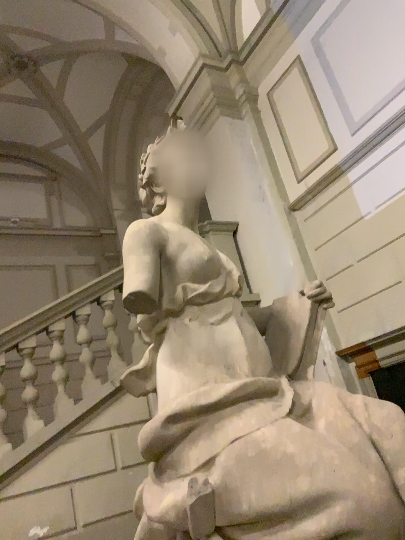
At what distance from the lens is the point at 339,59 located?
14.2ft

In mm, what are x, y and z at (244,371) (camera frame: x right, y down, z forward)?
(203, 503, 2119)

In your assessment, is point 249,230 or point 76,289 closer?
point 76,289

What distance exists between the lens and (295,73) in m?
4.84

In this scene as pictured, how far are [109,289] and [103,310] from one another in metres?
0.25

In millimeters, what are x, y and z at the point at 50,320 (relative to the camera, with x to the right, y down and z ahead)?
(-1224, 457, 3656)

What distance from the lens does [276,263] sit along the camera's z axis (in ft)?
15.2

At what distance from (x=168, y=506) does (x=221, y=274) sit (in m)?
1.08

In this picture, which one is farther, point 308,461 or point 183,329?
point 183,329

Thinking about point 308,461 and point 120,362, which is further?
point 120,362

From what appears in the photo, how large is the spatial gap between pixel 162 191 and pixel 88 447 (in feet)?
6.49

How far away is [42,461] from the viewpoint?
3.12 metres

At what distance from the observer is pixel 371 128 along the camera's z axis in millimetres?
4023

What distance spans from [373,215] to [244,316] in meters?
2.21

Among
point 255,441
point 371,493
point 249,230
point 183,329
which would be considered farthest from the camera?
point 249,230

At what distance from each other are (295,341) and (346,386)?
6.78 feet

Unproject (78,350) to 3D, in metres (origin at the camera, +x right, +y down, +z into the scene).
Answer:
(-1.02, 0.71, 3.72)

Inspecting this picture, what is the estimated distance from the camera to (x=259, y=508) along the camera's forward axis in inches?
63.5

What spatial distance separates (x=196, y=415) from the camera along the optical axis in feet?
6.24

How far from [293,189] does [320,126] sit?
2.32 ft

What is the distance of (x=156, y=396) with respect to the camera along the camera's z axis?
2057mm

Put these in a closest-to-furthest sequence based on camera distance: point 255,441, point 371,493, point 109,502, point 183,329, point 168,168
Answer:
point 371,493 → point 255,441 → point 183,329 → point 168,168 → point 109,502

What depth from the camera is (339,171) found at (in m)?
4.34
